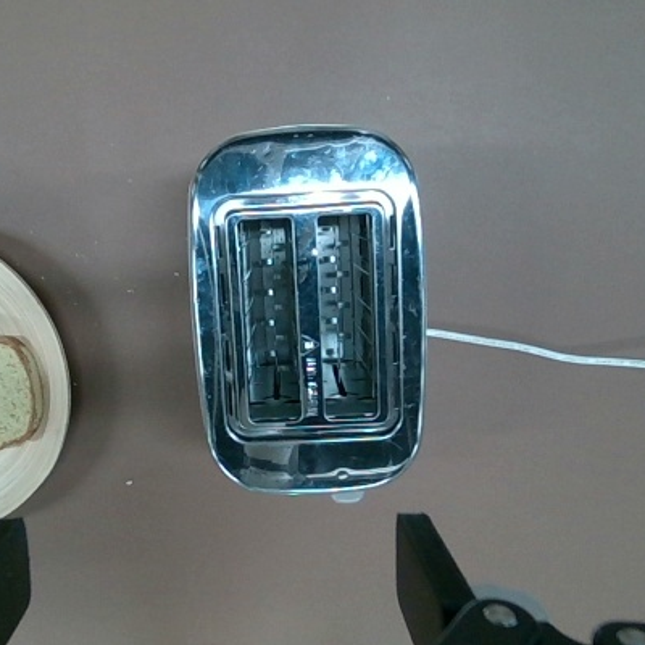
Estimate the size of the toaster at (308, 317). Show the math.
Physical size ≈ 24.7 cm
Opposite edges: (302, 126), (314, 492)
Size in the image = √((314 − 302)² + (492 − 126)²) = 366 px
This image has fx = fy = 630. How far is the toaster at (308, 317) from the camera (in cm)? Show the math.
Depth = focal length × physical size ÷ size in the image = 630 × 24.7 ÷ 366 = 42.5 cm
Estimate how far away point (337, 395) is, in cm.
46.6
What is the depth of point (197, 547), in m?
0.635
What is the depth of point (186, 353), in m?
0.608
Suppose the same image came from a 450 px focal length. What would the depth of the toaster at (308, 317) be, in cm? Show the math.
Depth = focal length × physical size ÷ size in the image = 450 × 24.7 ÷ 366 = 30.4 cm
